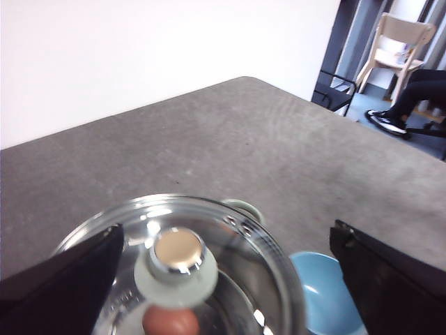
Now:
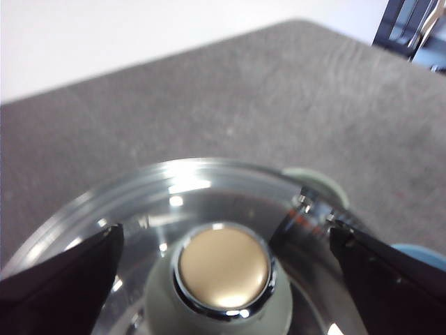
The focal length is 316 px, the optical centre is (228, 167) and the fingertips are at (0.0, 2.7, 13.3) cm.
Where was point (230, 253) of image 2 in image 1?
[181, 243]
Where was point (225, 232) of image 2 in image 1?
[179, 233]
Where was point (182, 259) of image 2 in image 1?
[156, 246]
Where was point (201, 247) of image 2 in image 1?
[166, 240]
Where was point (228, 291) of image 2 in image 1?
[179, 261]
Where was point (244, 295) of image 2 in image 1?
[188, 263]
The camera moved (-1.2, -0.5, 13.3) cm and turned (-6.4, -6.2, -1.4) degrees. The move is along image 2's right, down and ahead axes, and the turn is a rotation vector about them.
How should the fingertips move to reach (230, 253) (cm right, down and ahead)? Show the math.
Match in image 1: (181, 243)
Lens distortion: small
Corrected for the turn = (181, 243) rotated by (6.4, 6.2, 1.4) degrees = (215, 205)
Shift in y = 205 − 253 = -48 px
Pixels from centre = 205 − 167 = 38 px
Depth = (focal length × move down − pixels from centre × move ahead) ÷ shift = (316 × (-0.5) − 38 × 13.3) ÷ (-48) = (-158 − 505.4) ÷ (-48) = -663.4 ÷ (-48) = 13.8 cm
Right of the camera = (x − centre x) × depth ÷ focal length = (230 − 228) × 13.8 ÷ 316 = 0.1 cm
Down from the camera = (y − centre y) × depth ÷ focal length = (253 − 167) × 13.8 ÷ 316 = 3.8 cm
From the fingertips = (right, down, depth) − fingertips = (0.1, 3.8, 13.8) − (0.0, 2.7, 13.3) = (0.1, 1.1, 0.5) cm
Is that point where the fingertips would close? maybe
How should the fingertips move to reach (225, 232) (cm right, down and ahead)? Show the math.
Match in image 1: (179, 233)
Lens distortion: small
Corrected for the turn = (179, 233) rotated by (6.4, 6.2, 1.4) degrees = (213, 196)
Shift in y = 196 − 232 = -36 px
Pixels from centre = 196 − 167 = 29 px
Depth = (focal length × move down − pixels from centre × move ahead) ÷ shift = (316 × (-0.5) − 29 × 13.3) ÷ (-36) = (-158 − 385.7) ÷ (-36) = -543.7 ÷ (-36) = 15.1 cm
Right of the camera = (x − centre x) × depth ÷ focal length = (225 − 228) × 15.1 ÷ 316 = -0.1 cm
Down from the camera = (y − centre y) × depth ÷ focal length = (232 − 167) × 15.1 ÷ 316 = 3.1 cm
From the fingertips = (right, down, depth) − fingertips = (-0.1, 3.1, 15.1) − (0.0, 2.7, 13.3) = (-0.1, 0.4, 1.8) cm
Is that point where the fingertips would close? no
